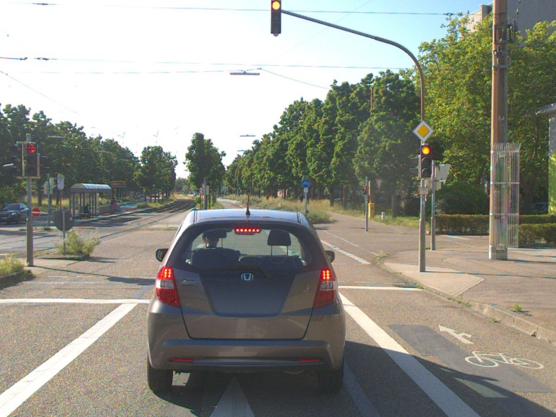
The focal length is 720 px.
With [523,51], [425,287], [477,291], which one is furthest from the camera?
[523,51]

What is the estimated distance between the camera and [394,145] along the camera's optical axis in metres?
52.1

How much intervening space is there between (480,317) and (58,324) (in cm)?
616

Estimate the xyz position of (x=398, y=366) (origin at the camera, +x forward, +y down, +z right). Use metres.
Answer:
(7.28, 1.51, 1.20)

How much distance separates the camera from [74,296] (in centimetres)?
1278

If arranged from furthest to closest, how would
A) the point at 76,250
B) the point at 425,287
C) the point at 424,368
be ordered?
the point at 76,250
the point at 425,287
the point at 424,368

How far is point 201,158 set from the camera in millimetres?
56186

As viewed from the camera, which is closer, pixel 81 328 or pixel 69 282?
pixel 81 328

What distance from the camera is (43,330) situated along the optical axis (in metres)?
9.15

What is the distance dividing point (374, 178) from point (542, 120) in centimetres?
1573

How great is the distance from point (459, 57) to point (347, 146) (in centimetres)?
1382

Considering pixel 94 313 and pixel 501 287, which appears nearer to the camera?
pixel 94 313

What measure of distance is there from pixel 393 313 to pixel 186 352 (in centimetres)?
612

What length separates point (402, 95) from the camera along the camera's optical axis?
181ft

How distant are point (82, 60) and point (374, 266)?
10.3 metres

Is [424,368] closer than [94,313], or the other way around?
[424,368]

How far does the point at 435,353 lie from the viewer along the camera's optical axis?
26.7 ft

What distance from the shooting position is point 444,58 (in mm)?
59036

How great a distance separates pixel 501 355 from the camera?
8058 millimetres

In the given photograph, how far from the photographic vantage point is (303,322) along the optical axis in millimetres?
5709

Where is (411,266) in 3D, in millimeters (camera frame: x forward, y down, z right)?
(20379, 1548, 3737)

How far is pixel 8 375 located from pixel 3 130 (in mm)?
76836

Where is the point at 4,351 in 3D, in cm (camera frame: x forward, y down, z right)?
(776, 146, -294)
